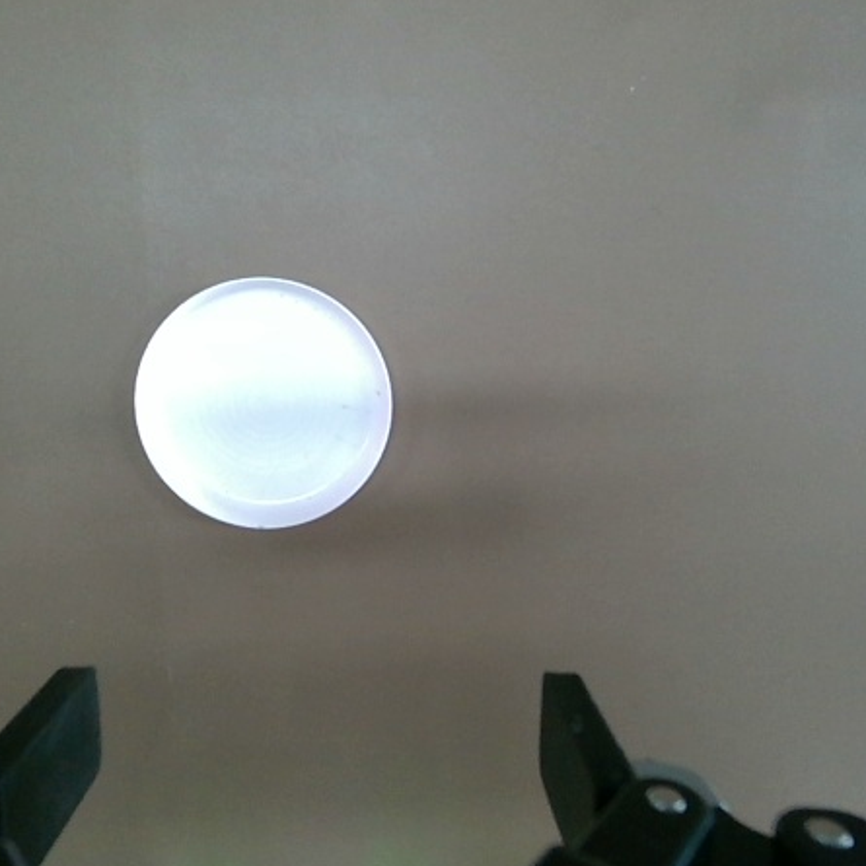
What is the lateral distance, with direction, from the gripper tips to the pale pink plate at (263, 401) in millimeters? Answer: 71mm left
How much reach is still needed along the approach axis to get level with the pale pink plate in millimeters? Answer: approx. 403mm
Seen from my wrist camera, is the pale pink plate above or below my line, and how far in millimeters? Answer: 24mm up
